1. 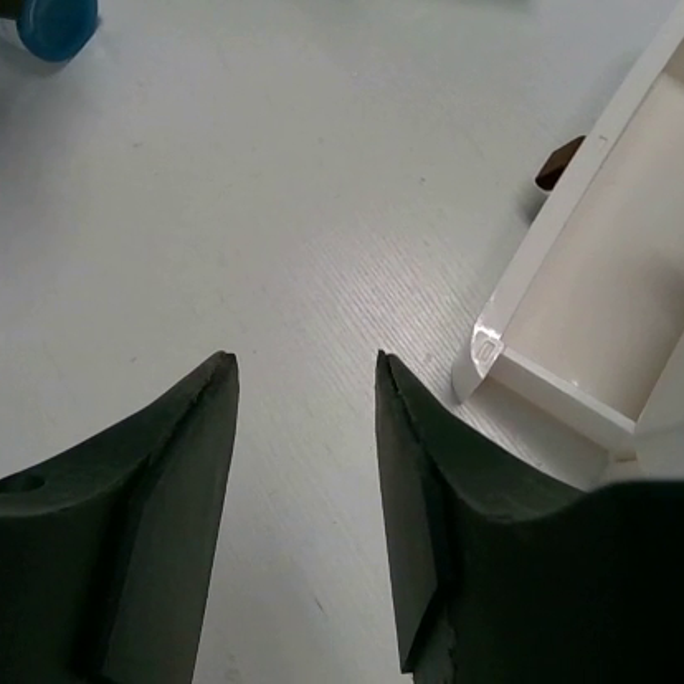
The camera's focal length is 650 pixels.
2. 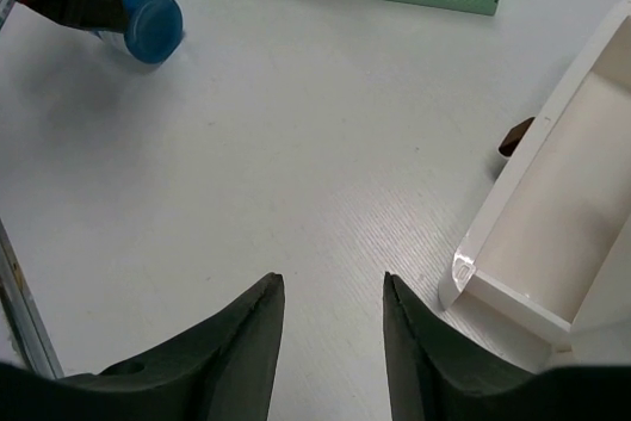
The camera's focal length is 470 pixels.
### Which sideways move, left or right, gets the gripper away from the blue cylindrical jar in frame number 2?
right

